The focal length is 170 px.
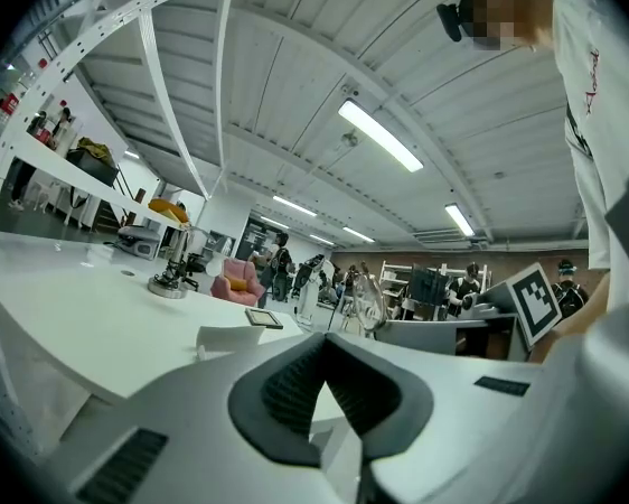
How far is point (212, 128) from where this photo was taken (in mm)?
1098

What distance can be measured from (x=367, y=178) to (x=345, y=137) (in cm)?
138.8

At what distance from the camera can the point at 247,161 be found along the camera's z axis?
342.4cm

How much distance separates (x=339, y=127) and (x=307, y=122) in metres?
0.47

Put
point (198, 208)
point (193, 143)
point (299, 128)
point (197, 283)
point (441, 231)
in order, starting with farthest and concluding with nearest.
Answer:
point (198, 208) → point (441, 231) → point (197, 283) → point (299, 128) → point (193, 143)

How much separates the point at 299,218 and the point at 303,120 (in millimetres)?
2830

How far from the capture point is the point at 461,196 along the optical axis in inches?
87.48

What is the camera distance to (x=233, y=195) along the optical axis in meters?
4.62

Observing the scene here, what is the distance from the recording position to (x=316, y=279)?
3.13m

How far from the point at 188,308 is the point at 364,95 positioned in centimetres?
226.1

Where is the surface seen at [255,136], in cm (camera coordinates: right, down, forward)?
(-102.6, -196.8, 246.1)

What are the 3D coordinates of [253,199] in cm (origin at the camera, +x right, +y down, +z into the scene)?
(-185.4, -156.3, 483.7)

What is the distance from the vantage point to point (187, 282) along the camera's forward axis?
2.75 m

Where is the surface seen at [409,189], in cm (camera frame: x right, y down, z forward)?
(174.1, -114.6, 273.0)

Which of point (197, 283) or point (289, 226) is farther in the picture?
point (289, 226)

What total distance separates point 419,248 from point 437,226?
926 millimetres

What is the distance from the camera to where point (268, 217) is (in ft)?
14.94

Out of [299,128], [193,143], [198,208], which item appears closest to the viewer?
[193,143]

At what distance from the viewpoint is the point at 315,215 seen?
4.35 m

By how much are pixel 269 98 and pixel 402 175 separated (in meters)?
2.32

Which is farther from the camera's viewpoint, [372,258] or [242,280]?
[372,258]

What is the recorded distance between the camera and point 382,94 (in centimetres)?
112.9

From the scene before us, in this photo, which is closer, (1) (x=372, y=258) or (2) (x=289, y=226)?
(2) (x=289, y=226)
